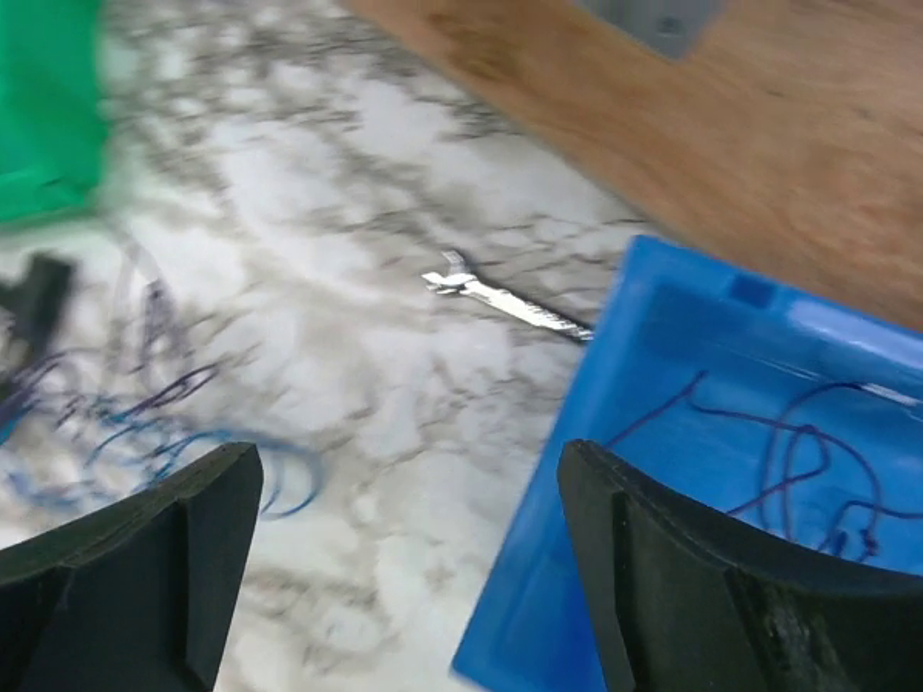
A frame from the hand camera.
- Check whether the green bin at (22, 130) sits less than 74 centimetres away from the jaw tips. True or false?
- true
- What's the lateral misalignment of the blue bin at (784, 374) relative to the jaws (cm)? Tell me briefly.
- 15.9 centimetres right.
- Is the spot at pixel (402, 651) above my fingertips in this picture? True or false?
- False.
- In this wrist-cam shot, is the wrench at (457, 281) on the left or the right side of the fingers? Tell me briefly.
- Right.
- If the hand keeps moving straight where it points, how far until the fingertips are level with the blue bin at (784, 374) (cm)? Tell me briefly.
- Close to 8.5 centimetres.
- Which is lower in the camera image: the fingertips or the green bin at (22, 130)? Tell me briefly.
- The fingertips are lower in the camera image.
